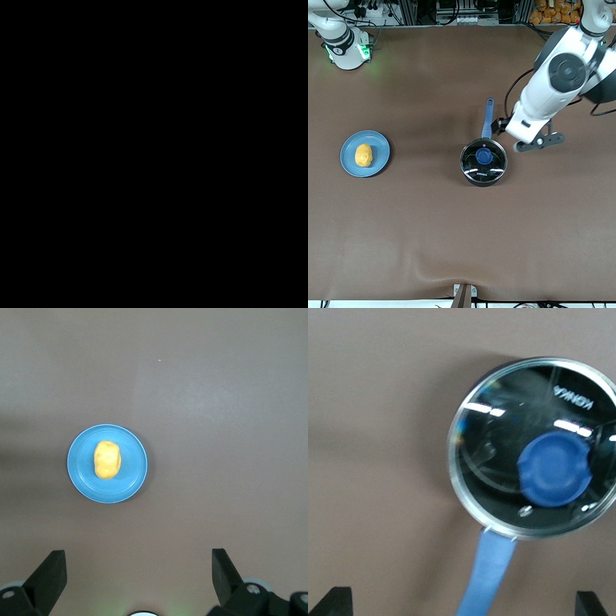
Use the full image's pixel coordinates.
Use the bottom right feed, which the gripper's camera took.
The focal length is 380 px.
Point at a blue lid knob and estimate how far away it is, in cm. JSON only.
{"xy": [554, 472], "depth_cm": 30.2}
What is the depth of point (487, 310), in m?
0.384
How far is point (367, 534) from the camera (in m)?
0.454
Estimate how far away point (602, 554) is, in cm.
48.5
